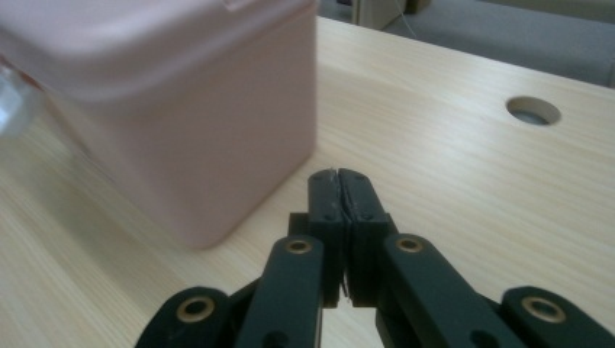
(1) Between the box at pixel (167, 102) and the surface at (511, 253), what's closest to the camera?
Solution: the box at pixel (167, 102)
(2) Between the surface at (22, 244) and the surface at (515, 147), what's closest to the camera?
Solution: the surface at (22, 244)
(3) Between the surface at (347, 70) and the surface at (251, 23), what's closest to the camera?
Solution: the surface at (251, 23)
